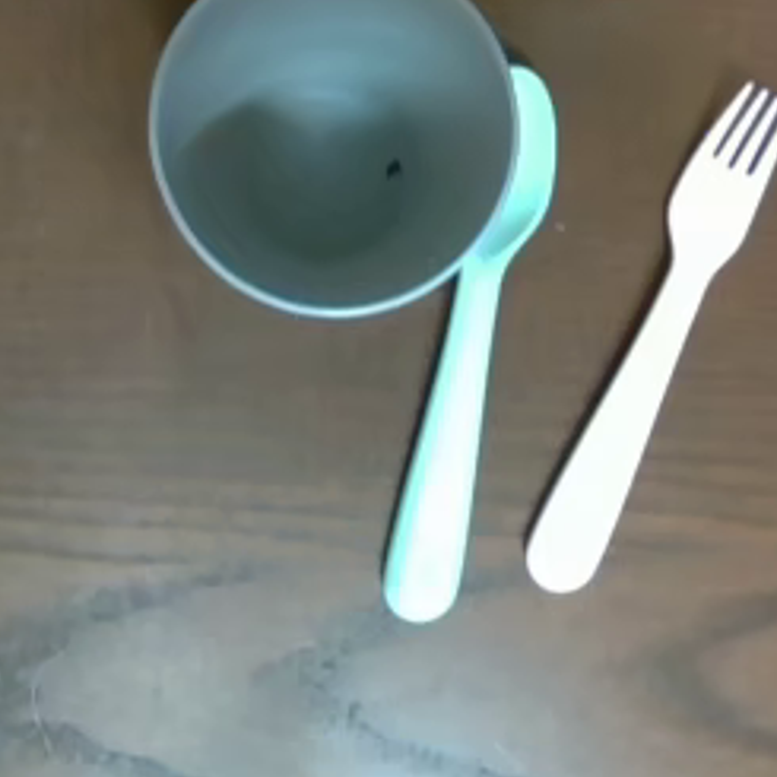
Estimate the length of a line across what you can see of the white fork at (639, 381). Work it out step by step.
Real size ~ 16.4 cm
Opposite edges: (552, 591), (761, 90)
Apparent size = sqrt((761 - 552)**2 + (591 - 90)**2) = 543 px
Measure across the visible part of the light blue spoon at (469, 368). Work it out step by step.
Real size ~ 16.0 cm
Opposite edges: (410, 620), (538, 80)
Apparent size = sqrt((538 - 410)**2 + (620 - 80)**2) = 555 px
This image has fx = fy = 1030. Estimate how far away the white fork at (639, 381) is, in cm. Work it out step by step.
Distance = focal length * real size / apparent size = 1030 * 16.4 / 543 = 31.1 cm
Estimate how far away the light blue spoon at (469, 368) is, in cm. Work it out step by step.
Distance = focal length * real size / apparent size = 1030 * 16.0 / 555 = 29.7 cm
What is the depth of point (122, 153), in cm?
28.6
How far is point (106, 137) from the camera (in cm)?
28.5
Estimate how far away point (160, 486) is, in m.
0.29
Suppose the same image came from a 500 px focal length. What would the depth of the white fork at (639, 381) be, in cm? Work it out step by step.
Distance = focal length * real size / apparent size = 500 * 16.4 / 543 = 15.1 cm
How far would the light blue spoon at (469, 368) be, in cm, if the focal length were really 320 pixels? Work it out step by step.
Distance = focal length * real size / apparent size = 320 * 16.0 / 555 = 9.2 cm
